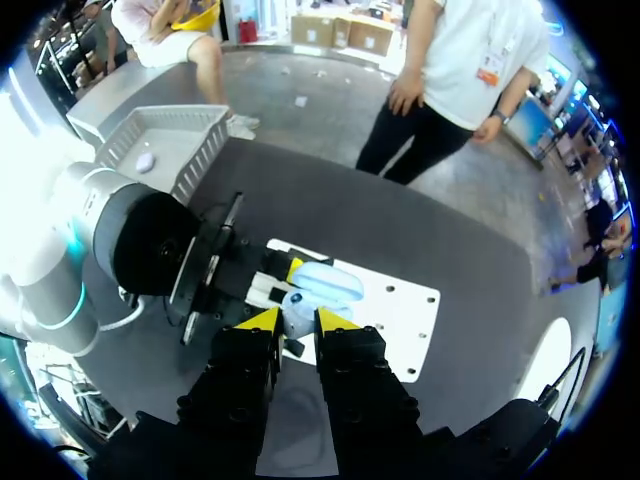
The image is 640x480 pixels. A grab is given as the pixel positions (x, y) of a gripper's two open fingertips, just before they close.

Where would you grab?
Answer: [[135, 168], [159, 159]]

